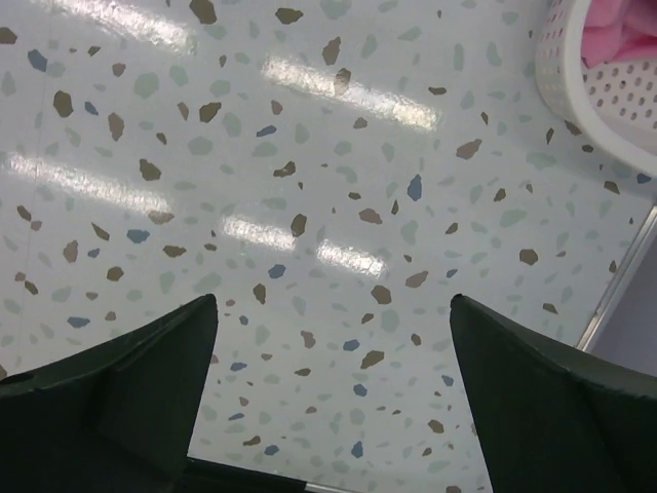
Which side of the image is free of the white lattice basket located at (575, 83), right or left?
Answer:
left
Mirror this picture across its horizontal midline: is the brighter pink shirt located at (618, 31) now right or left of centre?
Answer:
right
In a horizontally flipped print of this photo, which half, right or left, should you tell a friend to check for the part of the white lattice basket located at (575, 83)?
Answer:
left
